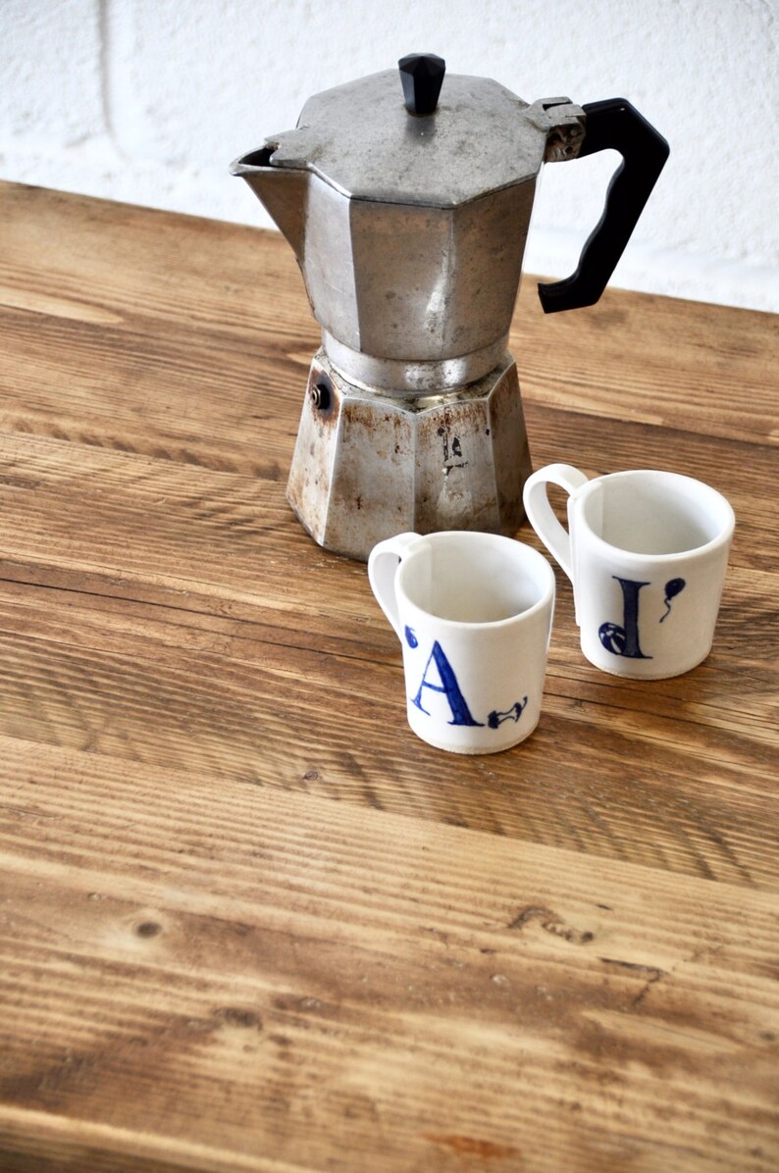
need width of the white espresso cup located at (467, 634)
Give it in cm. Leave out the unit.
5.4
How long is the moka pot base at its longest point? Give it in cm. Leave out the unit.
9.2
Does the width of the stovetop espresso maker exceed 7 cm?
Yes.
Held next to each other, which is bigger, the cup handle located at (546, 513) or the white espresso cup located at (467, 634)?
white espresso cup
Tell me the distance between the camera and the cup handle located at (546, 513). Give it in cm. Leave out the unit.
74.5
